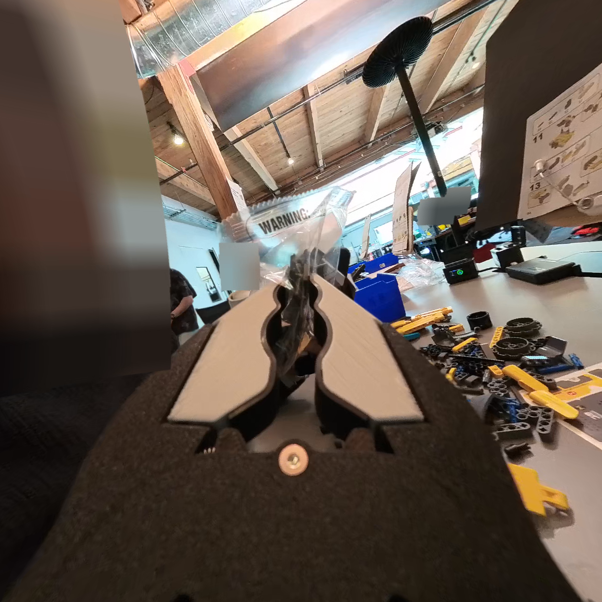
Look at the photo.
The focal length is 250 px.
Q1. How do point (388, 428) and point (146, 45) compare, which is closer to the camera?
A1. point (388, 428)

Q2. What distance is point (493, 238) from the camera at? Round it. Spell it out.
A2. four hundred fifty-five centimetres

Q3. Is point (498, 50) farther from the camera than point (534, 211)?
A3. yep

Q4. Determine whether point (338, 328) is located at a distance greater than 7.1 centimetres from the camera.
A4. yep

